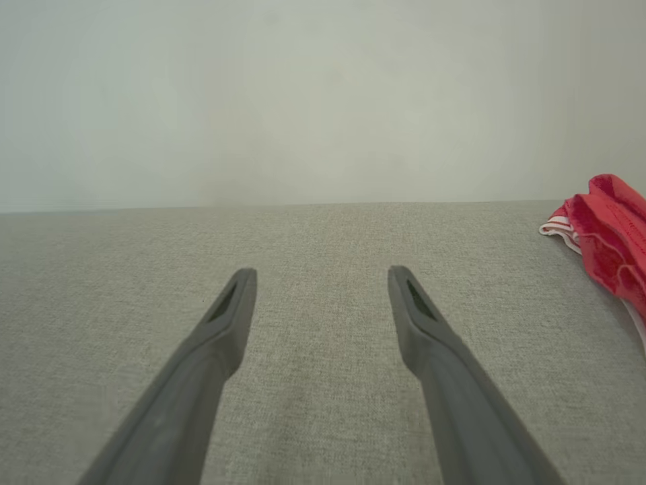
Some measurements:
Q1. How far into the scene is the spot at pixel (x=186, y=84), counting from the camera?
Options: 47.8 cm | 124.4 cm | 77.1 cm
A1. 47.8 cm

Q2. Judging from the image, how far is the spot at pixel (x=613, y=139) from the spot at pixel (x=215, y=246)?
Options: 35.3 cm | 50.7 cm | 17.1 cm | 24.6 cm
A2. 50.7 cm

Q3. need distance the spot at pixel (x=412, y=384) to the spot at pixel (x=191, y=24)
Options: 50.5 cm | 83.4 cm
A3. 50.5 cm

